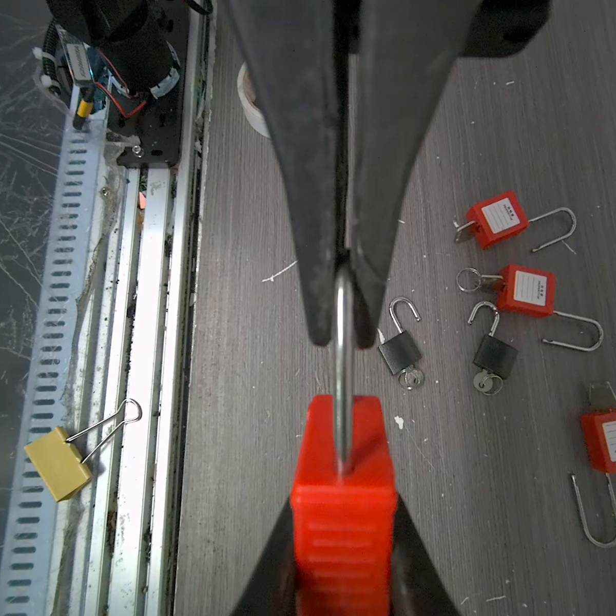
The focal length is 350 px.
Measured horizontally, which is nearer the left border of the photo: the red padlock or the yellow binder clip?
The yellow binder clip
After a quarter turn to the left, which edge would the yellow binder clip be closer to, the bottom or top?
Bottom
